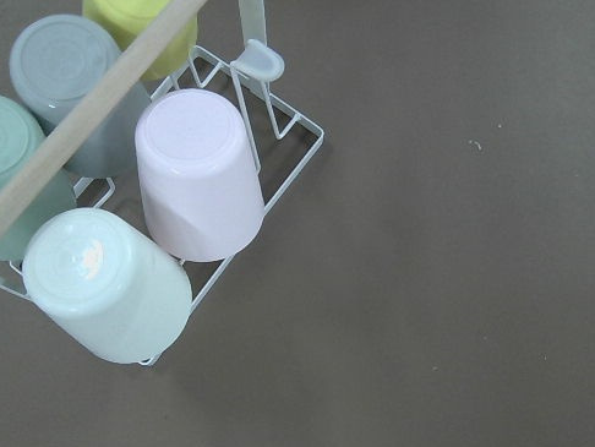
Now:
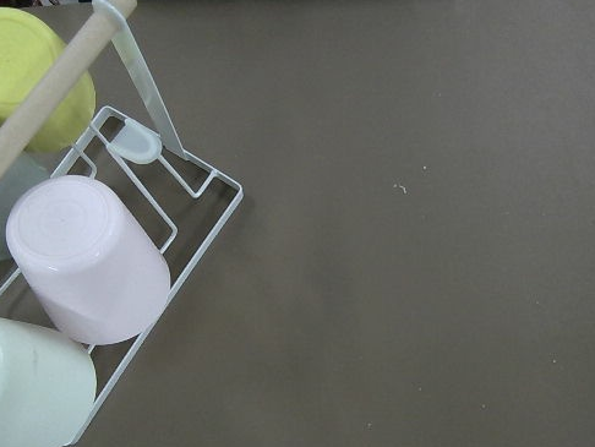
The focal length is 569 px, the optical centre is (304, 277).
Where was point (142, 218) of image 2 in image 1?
hidden
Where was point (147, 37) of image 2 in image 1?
out of view
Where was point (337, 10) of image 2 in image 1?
out of view
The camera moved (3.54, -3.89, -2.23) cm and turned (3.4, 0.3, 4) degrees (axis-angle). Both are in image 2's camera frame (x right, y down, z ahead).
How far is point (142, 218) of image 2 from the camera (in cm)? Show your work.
Same point in image 1: hidden, so can't triangulate
Estimated depth ≈ 44.0 cm
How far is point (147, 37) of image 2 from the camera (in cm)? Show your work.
Same point in image 1: out of view, so can't triangulate
Estimated depth ≈ 47.9 cm
